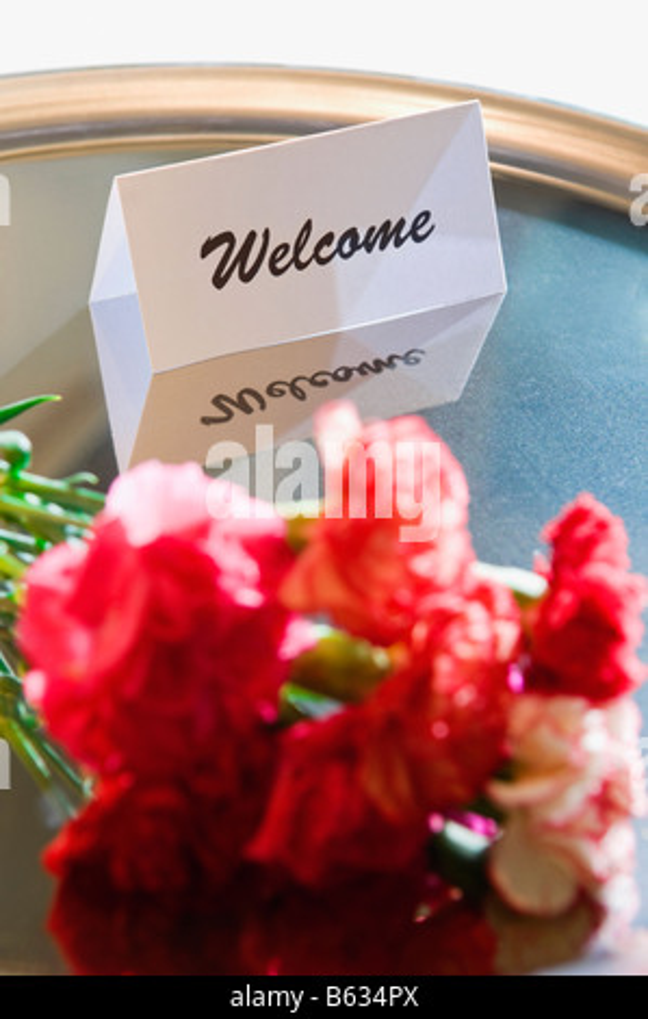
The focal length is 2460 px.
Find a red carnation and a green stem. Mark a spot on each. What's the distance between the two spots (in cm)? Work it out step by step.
Red carnation: at (159, 625), depth ≈ 40.6 cm
Green stem: at (57, 493), depth ≈ 49.9 cm
Difference across the image ≈ 3.5 cm
Depth difference = 49.9 − 40.6 = 9.3 cm
Total distance = √(difference across the image² + depth difference²) = √(3.5² + 9.3²) = 9.9 cm
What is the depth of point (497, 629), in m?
0.43
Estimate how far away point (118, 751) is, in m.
0.42
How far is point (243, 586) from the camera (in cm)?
41.3
